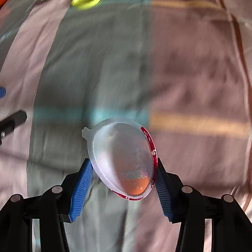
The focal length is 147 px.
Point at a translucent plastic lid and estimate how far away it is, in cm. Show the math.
Location: (122, 158)
Edges: (93, 169), (155, 149)
Span in pixels = √((155 − 93)² + (169 − 149)²) = 65 px
Physical span ≈ 5.1 cm
Depth = focal length × physical span / span in pixels = 147 × 5.1 / 65 = 11.5 cm
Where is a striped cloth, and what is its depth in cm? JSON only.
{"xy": [196, 79], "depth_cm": 15.2}
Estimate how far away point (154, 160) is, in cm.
10.6
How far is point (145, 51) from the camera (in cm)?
16.6
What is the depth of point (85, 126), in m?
0.162
